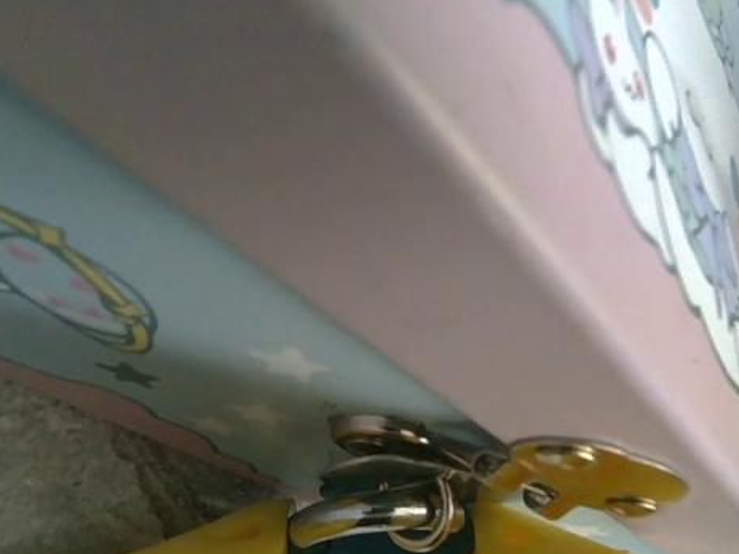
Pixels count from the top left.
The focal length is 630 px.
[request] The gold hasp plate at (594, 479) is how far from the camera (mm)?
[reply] 67 mm
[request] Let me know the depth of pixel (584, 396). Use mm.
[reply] 54 mm
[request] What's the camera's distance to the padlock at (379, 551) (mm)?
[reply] 83 mm
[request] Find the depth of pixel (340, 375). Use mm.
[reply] 65 mm
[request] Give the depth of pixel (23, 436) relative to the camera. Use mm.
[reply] 78 mm
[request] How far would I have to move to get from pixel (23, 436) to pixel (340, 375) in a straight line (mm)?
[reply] 45 mm
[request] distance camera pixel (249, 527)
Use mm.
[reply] 80 mm
